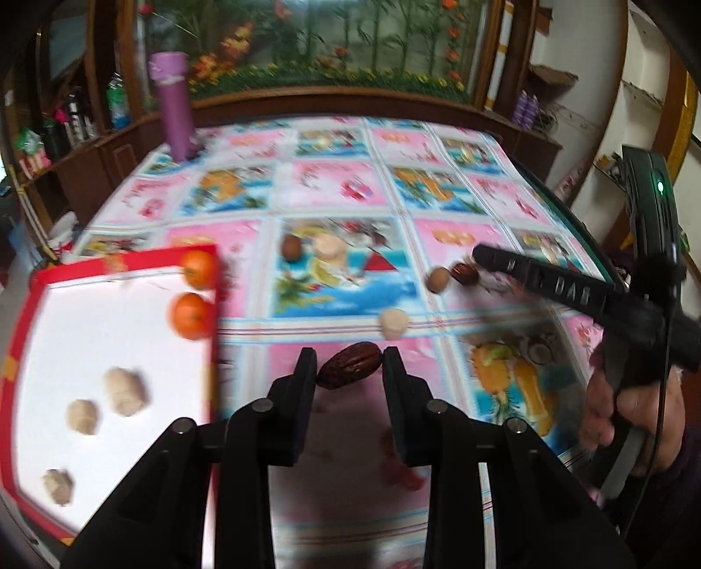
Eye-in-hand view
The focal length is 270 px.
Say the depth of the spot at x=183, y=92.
29.8 centimeters.
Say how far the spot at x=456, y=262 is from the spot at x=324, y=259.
12.2 centimeters.
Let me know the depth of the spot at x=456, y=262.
23.6 centimeters.
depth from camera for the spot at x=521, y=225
31.8 centimeters.
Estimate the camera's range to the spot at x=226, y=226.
26.4 centimeters.
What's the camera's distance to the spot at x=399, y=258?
24.9 centimeters.
